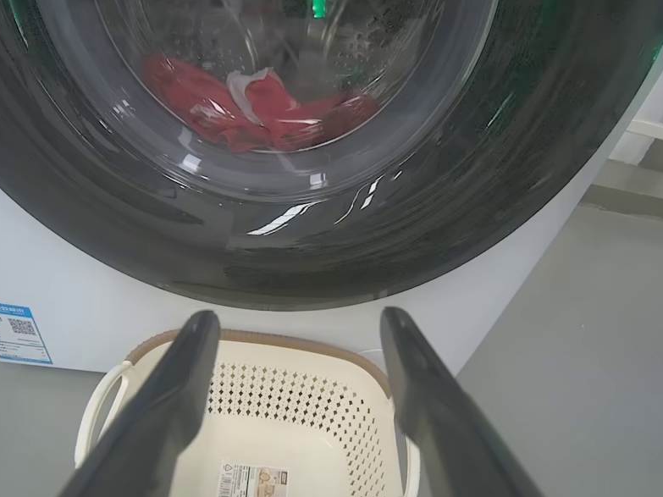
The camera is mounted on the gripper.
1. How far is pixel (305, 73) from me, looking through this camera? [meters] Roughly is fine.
About 0.38 meters
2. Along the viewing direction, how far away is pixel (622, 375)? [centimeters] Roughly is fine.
About 78 centimeters
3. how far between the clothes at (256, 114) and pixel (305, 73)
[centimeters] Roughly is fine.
About 6 centimeters
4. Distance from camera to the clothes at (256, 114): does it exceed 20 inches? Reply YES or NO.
NO
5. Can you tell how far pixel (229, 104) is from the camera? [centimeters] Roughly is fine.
About 41 centimeters
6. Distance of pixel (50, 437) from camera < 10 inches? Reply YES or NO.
NO
